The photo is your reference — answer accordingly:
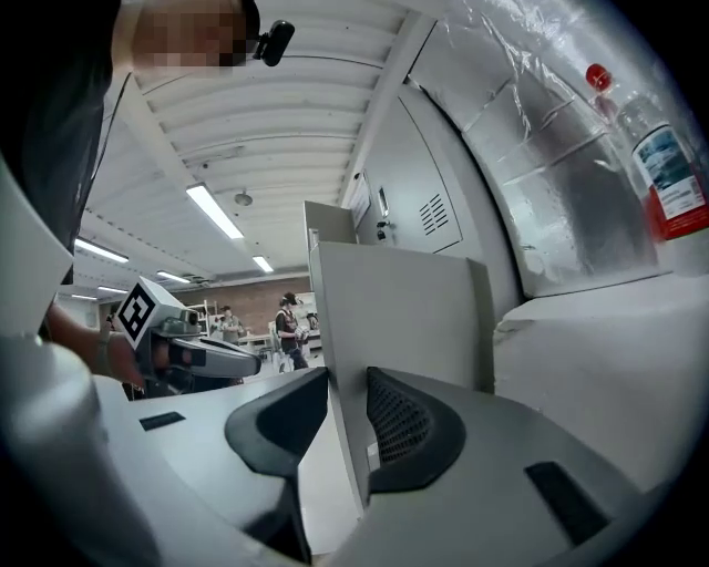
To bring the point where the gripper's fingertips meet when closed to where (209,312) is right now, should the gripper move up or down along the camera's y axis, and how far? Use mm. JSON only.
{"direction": "down", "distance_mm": 626}

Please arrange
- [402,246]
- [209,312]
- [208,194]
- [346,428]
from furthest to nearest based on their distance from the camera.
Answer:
1. [209,312]
2. [208,194]
3. [402,246]
4. [346,428]

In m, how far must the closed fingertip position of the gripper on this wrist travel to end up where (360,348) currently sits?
0.017

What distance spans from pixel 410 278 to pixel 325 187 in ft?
7.703

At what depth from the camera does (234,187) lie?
1.565 meters

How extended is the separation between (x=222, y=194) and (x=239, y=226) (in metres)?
0.803

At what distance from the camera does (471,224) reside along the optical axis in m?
0.226

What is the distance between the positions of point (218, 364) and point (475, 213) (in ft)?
1.363

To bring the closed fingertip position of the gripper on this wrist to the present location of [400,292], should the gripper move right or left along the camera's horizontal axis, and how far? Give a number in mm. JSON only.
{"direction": "right", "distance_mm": 43}

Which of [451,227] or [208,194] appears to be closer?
[451,227]

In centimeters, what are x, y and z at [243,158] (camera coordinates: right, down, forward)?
(-109.2, -128.1, 124.4)

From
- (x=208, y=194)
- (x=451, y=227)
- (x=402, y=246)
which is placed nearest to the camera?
(x=451, y=227)

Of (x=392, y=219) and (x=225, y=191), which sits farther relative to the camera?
(x=225, y=191)

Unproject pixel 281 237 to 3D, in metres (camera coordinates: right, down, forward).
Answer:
(-1.393, -0.985, 3.058)

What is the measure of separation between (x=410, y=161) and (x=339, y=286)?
39.5cm

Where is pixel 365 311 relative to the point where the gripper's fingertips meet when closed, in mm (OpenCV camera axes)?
(15, -37, 7)

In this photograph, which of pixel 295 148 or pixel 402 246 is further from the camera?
pixel 295 148

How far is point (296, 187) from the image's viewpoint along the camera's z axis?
1.891m

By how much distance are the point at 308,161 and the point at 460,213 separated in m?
1.906

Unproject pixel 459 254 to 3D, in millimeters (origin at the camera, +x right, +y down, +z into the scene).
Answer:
(182, -59, 260)

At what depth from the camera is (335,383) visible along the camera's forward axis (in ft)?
0.332

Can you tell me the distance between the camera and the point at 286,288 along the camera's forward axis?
176.71 inches

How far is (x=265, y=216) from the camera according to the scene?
7.534ft

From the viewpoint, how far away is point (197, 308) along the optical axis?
362.7cm

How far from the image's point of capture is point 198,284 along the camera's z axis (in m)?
3.616

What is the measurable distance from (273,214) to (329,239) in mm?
2123

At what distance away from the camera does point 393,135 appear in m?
0.359
